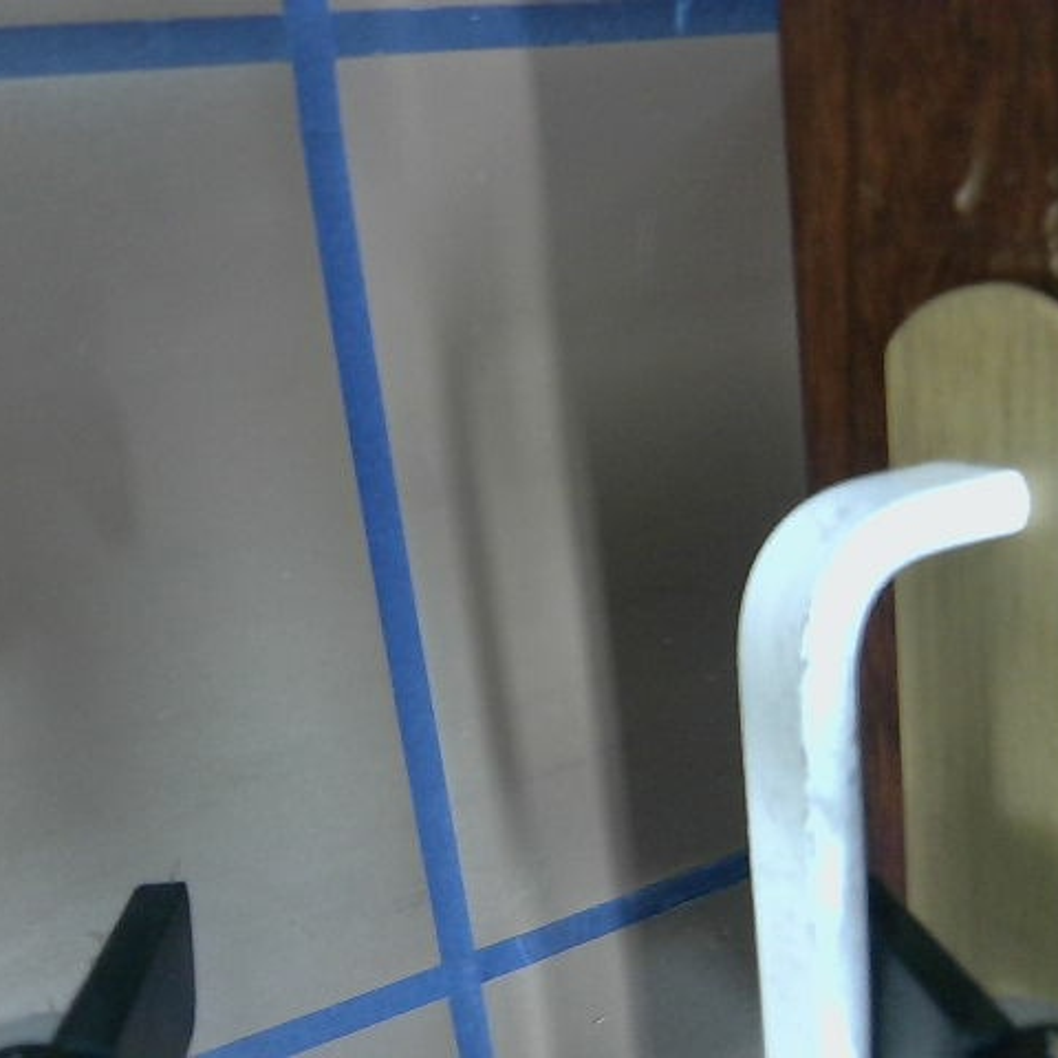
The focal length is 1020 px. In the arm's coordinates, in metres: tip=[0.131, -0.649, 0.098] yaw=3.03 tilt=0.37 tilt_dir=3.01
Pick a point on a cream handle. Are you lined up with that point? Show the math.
Cream handle: pixel (807, 728)
Going straight down, the gripper lands at: (320, 720)
Error right in the picture ≈ 0.024 m
Error up in the picture ≈ 0.036 m
Picture right, in the arm's axes = (cos(yaw), sin(yaw)) = (cos(3.03), sin(3.03)) = (-0.994, 0.111)
Picture up, in the arm's axes = (-sin(yaw), cos(yaw)) = (-0.111, -0.994)
Move = error right · picture right + error up · picture up = 0.024 · (-0.994, 0.111) + 0.036 · (-0.111, -0.994) = (-0.028, -0.033) m
Goal = tip + move = (0.131, -0.649) + (-0.028, -0.033) = (0.103, -0.682) m
Distance to move = √((-0.028)² + (-0.033)²) = 0.043 m
Lined up (within 0.02 m)? 0.043 ≥ 0.02, so no
